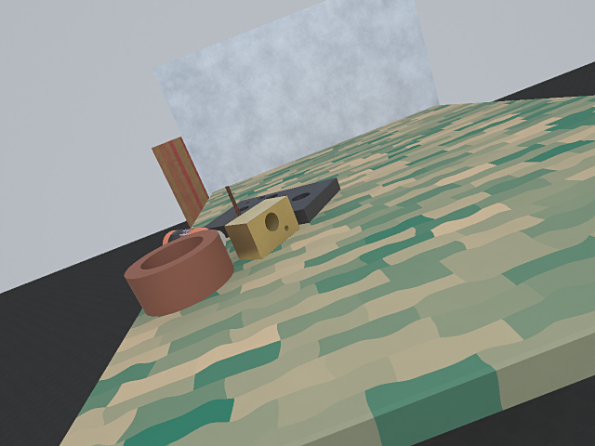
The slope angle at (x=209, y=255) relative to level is 90°.
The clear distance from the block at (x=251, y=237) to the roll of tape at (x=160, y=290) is 1.1cm.
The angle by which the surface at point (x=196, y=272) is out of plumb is 0°.
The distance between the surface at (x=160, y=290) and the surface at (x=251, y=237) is 11.4cm.
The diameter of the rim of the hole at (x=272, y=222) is 2.4cm.
